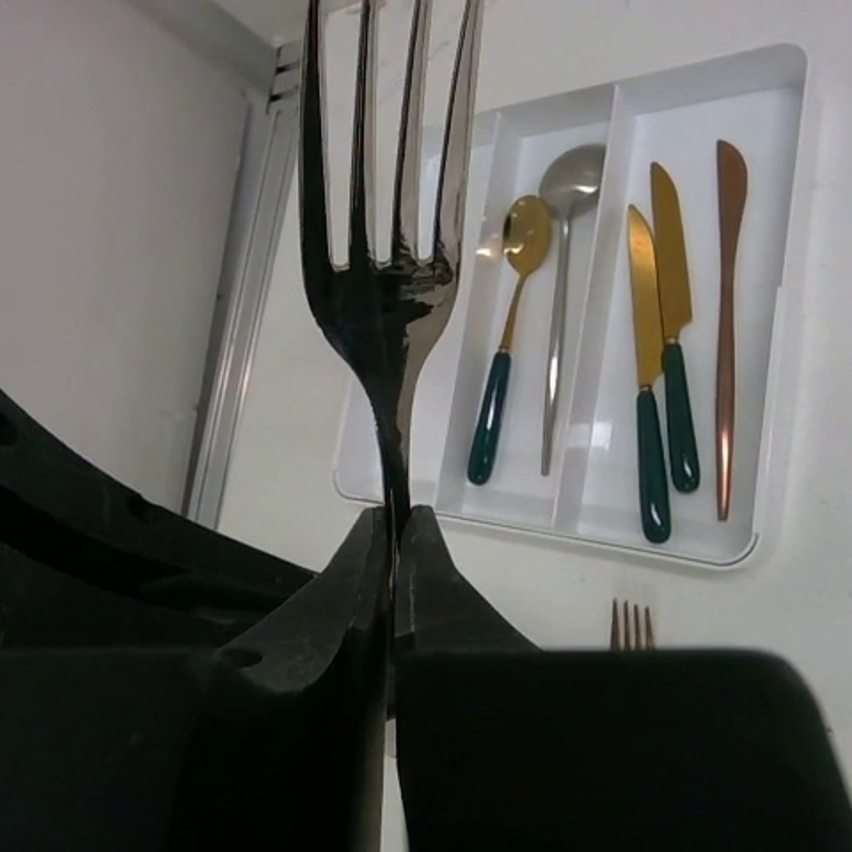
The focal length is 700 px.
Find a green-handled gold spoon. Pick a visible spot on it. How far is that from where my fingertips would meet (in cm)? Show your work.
Where the fingertips would meet: at (401, 521), depth ≈ 14.9 cm
Green-handled gold spoon: at (526, 235), depth ≈ 44.5 cm
Forward = object depth - fingertip depth = 44.5 - 14.9 = 29.6 cm
Right of the fingertips ≈ 6.9 cm
Down from the fingertips ≈ -14.3 cm
Distance = sqrt(forward^2 + right^2 + down^2) = sqrt(29.6^2 + 6.9^2 + (-14.3)^2) = 33.6 cm
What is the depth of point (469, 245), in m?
0.482
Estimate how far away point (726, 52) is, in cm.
40.3
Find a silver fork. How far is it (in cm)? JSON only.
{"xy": [380, 311], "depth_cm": 12.4}
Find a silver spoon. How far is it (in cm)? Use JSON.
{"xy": [570, 185], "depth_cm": 43.2}
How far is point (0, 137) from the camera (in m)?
0.554
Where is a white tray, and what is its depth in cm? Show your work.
Position in the image: (744, 98)
Edges: (588, 541), (638, 79)
Size in the image = sqrt((638 - 588)^2 + (541 - 79)^2) = 465 px
Physical size ≈ 26.8 cm
Distance from the camera = focal length * physical size / size in the image = 700 * 26.8 / 465 = 40.3 cm
